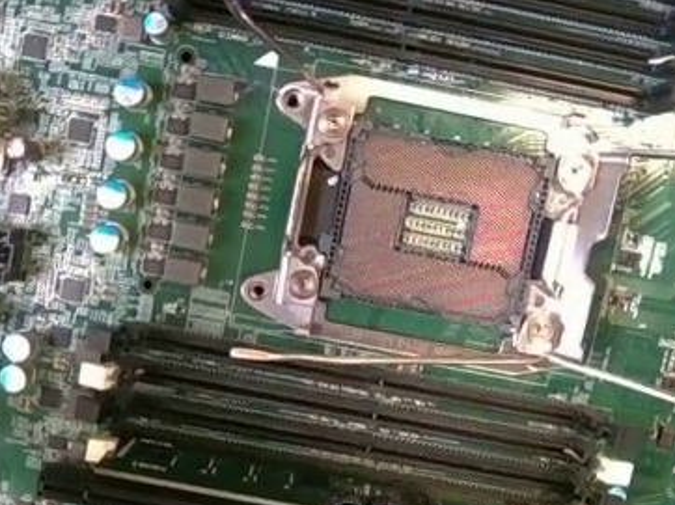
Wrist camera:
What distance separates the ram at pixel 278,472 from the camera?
roughly 0.204m
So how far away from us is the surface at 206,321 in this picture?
roughly 0.216m
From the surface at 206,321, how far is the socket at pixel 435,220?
roughly 0.074m
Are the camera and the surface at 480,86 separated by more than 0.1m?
yes
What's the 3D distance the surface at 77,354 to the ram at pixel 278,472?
roughly 0.068m
